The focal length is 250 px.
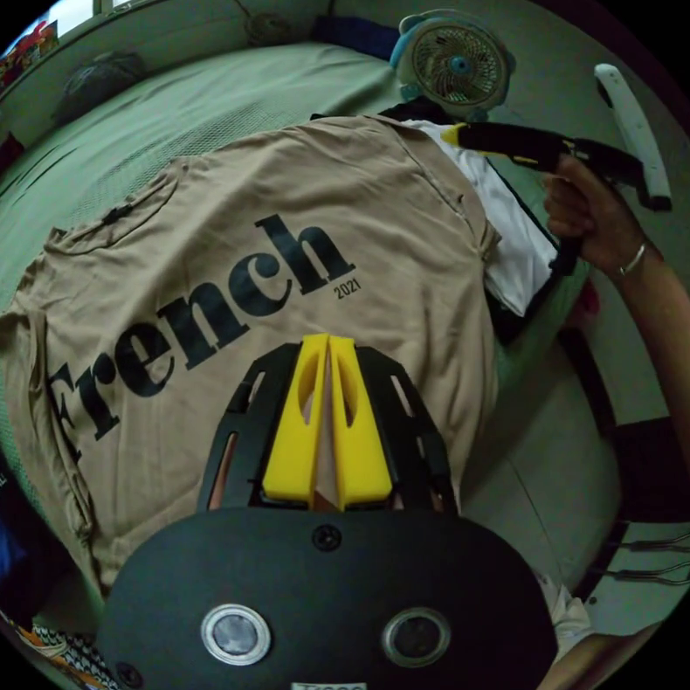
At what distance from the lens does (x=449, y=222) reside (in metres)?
0.272

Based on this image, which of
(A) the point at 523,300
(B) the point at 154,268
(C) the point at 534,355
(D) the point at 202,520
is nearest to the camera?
(D) the point at 202,520

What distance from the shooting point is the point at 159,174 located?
25.5cm

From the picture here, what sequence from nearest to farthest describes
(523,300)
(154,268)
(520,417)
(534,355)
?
(154,268) < (523,300) < (534,355) < (520,417)

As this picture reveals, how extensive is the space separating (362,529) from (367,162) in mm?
373

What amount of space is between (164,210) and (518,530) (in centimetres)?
156.4

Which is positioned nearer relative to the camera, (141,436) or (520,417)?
(141,436)

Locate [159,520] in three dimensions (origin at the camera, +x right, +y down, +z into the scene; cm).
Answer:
(-17.9, 17.1, 15.7)

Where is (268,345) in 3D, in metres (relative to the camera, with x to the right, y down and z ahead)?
(-0.073, 0.000, 0.228)

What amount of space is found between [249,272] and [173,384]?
13.9 centimetres

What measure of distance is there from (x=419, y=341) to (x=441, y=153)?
0.896 ft

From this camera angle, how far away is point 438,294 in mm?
262

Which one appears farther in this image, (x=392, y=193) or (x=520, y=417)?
(x=520, y=417)

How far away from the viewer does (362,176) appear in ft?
0.917

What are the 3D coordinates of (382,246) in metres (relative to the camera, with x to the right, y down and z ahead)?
(0.044, -0.113, 0.271)

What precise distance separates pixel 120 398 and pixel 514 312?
45.1 cm

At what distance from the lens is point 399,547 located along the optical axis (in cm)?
4.4

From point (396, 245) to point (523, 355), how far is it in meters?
0.234

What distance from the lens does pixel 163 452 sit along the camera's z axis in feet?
0.582

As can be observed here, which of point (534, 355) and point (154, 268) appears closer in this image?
point (154, 268)

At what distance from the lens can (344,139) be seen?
276 mm

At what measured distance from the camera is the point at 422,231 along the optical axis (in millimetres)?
273

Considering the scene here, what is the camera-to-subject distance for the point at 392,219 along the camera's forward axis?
0.277 metres
